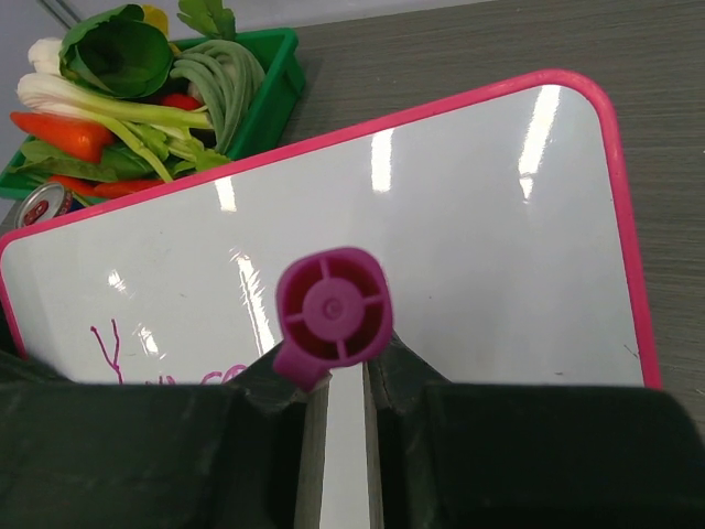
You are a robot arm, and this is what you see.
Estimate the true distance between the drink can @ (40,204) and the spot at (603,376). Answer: 40.6 cm
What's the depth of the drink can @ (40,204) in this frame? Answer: 34.5 cm
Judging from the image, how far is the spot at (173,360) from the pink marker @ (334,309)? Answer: 20.4 cm
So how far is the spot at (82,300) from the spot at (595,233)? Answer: 27.0 cm
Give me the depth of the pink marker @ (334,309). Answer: 6.5 cm
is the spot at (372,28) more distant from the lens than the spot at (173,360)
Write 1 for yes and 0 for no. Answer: 1
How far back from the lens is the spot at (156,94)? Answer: 43.3 cm
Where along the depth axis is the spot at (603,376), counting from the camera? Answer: 17.8 cm
